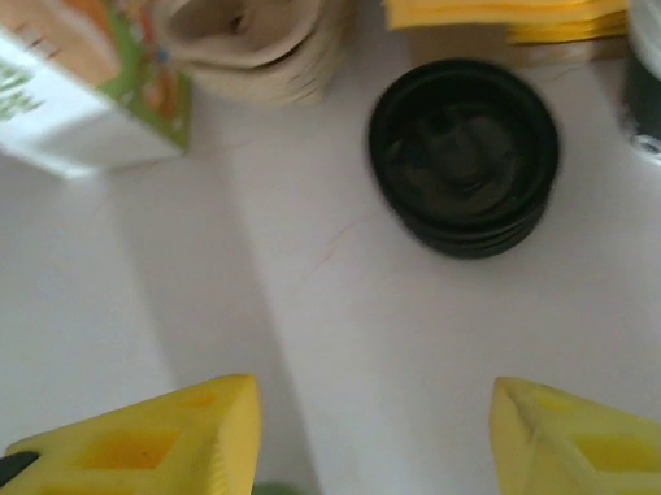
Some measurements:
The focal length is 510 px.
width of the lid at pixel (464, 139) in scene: 8.5 centimetres
